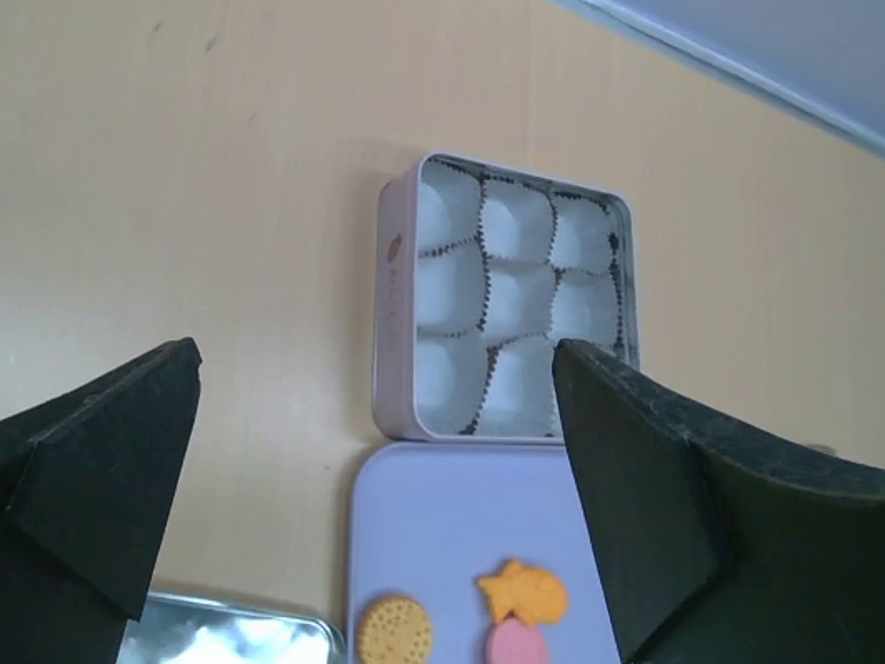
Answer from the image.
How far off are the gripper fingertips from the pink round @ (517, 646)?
356mm
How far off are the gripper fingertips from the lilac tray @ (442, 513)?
315mm
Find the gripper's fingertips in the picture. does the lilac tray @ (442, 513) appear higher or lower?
lower
